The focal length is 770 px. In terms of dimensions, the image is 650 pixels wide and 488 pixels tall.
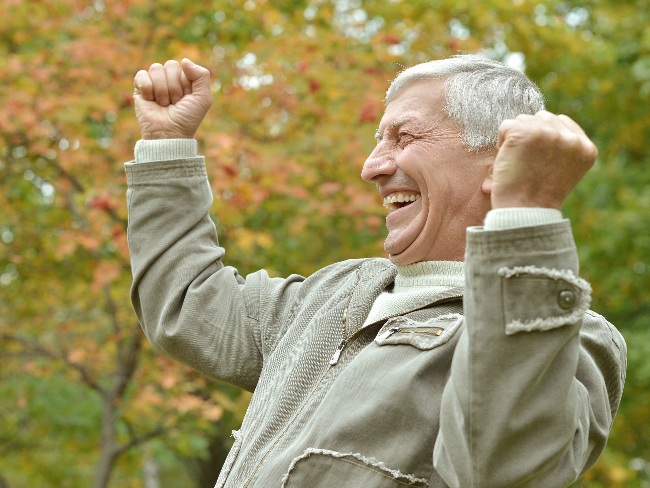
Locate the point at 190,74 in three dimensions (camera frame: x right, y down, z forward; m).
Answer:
(-0.36, -0.45, 2.04)

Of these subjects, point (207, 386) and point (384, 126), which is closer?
point (384, 126)

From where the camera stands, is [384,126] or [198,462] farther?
[198,462]

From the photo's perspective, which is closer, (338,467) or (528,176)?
(528,176)

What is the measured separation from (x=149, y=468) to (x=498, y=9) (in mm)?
6588

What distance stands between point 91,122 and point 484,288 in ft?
16.4

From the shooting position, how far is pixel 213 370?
1887 millimetres

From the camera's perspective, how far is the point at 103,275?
4.85 m

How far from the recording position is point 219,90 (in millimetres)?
5304

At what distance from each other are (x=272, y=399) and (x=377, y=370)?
0.31 metres

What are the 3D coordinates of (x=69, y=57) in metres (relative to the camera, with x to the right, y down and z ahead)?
(-1.76, -1.29, 5.32)

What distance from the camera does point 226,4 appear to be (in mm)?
5763

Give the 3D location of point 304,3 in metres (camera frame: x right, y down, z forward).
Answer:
(-0.16, -1.91, 6.11)

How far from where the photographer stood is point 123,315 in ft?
18.2

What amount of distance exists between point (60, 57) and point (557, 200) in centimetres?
484

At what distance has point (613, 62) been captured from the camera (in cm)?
895

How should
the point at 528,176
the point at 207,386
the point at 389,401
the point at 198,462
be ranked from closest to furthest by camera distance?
the point at 528,176 → the point at 389,401 → the point at 207,386 → the point at 198,462

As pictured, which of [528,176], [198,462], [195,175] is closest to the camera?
[528,176]

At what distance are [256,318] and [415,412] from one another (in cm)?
65

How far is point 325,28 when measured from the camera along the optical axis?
605 centimetres

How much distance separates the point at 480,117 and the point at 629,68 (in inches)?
324

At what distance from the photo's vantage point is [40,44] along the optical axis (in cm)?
583

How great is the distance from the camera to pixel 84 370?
5288 millimetres
